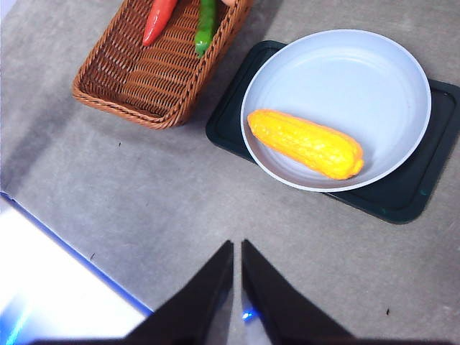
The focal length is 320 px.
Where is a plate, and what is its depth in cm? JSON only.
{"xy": [352, 82], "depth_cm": 38.0}
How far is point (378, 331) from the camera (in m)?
0.29
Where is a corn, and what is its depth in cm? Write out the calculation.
Position in the image: (321, 147)
Edge pixels: (249, 114), (362, 167)
Size in the image = √((362 - 249)² + (167 - 114)²) = 125 px
Actual size ≈ 13.5 cm
Distance from the camera = focal length · actual size / size in the image = 320 · 13.5 / 125 = 34.6 cm
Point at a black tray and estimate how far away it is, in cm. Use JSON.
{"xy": [397, 199], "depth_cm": 32.3}
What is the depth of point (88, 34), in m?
0.58
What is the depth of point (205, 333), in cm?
6.7
